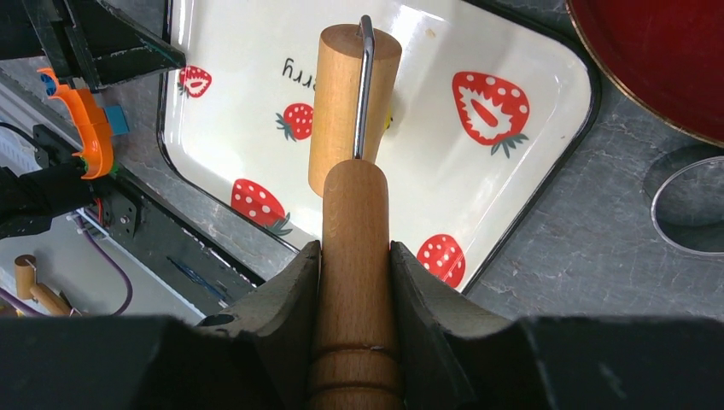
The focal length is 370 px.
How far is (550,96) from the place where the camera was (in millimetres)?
243

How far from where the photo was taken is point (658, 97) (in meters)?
0.212

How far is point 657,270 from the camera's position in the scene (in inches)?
10.23

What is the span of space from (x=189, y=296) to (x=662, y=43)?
55.9 centimetres

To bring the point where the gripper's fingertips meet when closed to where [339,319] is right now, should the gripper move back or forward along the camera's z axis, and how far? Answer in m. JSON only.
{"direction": "back", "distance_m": 0.042}

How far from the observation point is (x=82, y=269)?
0.623m

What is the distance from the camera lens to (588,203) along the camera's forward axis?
0.859 feet

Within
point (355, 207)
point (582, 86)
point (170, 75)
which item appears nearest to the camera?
point (355, 207)

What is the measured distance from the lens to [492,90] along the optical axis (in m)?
0.257

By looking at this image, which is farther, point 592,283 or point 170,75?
point 170,75

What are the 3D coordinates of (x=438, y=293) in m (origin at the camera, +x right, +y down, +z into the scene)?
(0.019, 0.021, 0.091)

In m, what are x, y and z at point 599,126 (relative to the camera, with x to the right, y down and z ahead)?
(0.158, -0.053, 0.241)

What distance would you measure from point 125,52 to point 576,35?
1.124ft

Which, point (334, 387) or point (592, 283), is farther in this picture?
point (592, 283)

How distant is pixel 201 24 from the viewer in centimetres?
33.5

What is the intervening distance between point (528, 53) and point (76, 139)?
0.552 m

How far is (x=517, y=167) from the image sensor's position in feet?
0.883

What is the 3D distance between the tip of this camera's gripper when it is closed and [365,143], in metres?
0.063

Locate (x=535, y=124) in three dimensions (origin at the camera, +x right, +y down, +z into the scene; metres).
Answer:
(0.121, -0.057, 0.253)

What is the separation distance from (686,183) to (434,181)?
6.39 inches

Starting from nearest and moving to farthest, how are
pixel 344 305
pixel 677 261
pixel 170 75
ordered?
pixel 344 305
pixel 677 261
pixel 170 75

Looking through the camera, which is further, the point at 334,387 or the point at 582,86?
the point at 582,86

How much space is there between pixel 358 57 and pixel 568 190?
18.9cm

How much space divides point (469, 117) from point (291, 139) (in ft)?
0.528

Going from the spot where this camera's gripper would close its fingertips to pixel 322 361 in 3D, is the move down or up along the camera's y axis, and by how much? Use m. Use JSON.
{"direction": "down", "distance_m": 0.025}

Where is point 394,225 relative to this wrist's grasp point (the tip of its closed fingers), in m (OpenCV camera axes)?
(0.032, 0.000, 0.182)

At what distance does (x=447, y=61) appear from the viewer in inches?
10.28
